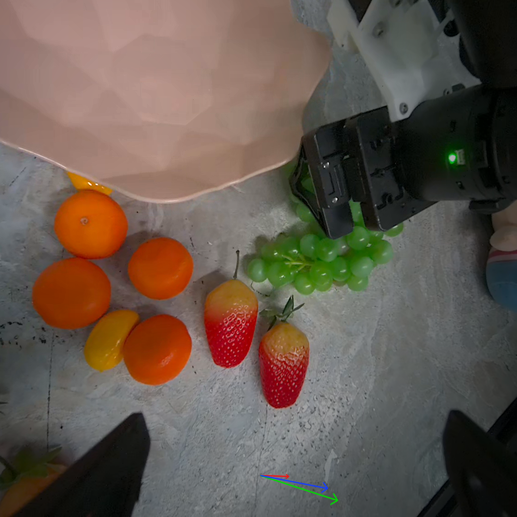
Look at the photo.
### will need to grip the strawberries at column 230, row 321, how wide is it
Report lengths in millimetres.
Approx. 37 millimeters

